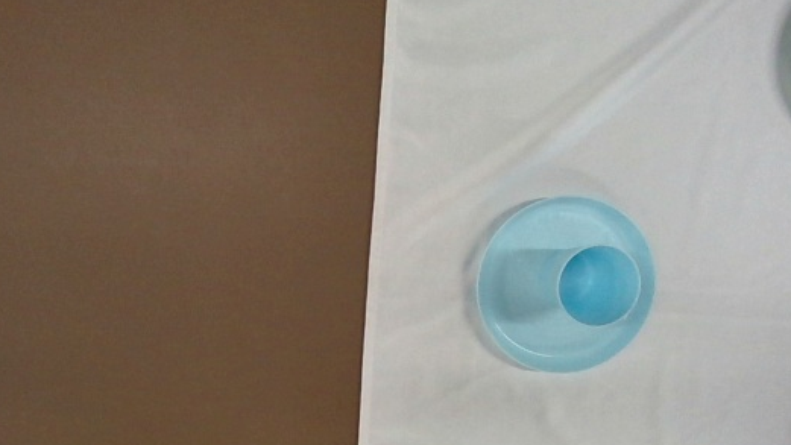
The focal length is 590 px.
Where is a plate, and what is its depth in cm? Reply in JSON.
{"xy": [562, 359], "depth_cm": 62.9}
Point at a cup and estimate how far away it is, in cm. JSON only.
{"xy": [600, 283], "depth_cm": 57.4}
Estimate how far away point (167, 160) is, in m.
0.609
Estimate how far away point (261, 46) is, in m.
0.590
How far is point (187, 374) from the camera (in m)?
0.645
